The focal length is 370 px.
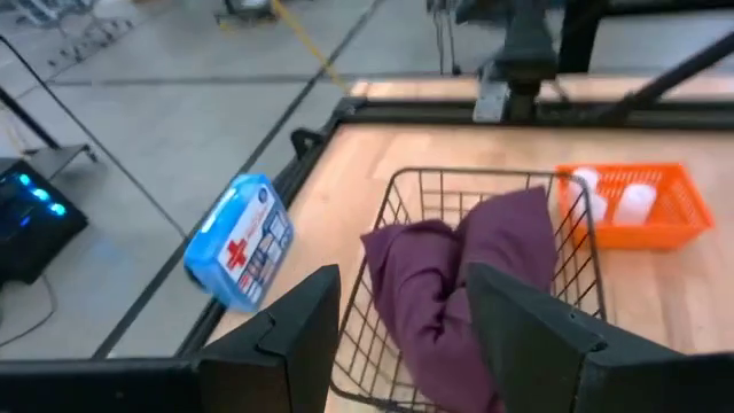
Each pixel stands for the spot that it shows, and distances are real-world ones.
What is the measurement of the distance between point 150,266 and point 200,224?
30.9 cm

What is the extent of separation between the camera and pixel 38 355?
1613mm

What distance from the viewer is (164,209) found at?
6.939 feet

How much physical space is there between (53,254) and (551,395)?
8.836ft

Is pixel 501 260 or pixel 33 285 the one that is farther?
pixel 33 285

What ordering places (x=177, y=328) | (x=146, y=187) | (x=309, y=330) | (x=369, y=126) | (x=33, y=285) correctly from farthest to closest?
(x=146, y=187) → (x=33, y=285) → (x=177, y=328) → (x=369, y=126) → (x=309, y=330)

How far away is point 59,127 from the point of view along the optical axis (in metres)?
3.132

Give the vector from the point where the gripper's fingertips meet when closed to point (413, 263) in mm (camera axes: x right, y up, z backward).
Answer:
(30, -30, -235)

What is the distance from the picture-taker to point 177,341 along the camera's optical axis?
59.51 inches

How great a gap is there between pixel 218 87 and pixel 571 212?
10.503 ft

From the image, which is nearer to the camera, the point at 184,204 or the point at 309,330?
the point at 309,330

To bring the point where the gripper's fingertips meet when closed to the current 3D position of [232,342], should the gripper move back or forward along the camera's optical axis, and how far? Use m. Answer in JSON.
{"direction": "back", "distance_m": 0.048}

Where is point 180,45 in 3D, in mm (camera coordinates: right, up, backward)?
(-2060, 1790, -4000)

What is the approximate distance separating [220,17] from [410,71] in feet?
9.528

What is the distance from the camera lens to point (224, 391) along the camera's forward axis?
39 mm

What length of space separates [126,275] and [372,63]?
2.172 metres

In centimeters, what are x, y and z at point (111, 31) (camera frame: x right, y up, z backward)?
(-329.2, 227.4, -467.8)

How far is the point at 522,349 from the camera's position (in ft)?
0.249

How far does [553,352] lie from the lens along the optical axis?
65 mm

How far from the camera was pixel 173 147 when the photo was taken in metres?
2.576

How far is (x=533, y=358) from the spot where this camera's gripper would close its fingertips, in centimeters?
4.5

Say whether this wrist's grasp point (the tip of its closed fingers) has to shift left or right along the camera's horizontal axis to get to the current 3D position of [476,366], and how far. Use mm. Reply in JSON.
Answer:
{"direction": "right", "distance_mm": 66}

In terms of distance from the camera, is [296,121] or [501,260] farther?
[296,121]

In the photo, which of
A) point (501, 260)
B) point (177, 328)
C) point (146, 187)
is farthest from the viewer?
point (146, 187)

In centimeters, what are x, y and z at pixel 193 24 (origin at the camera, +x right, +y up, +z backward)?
(-212.4, 222.5, -441.6)

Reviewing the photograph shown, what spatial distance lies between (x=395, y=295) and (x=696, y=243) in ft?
1.339

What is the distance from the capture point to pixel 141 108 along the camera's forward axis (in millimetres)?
3117
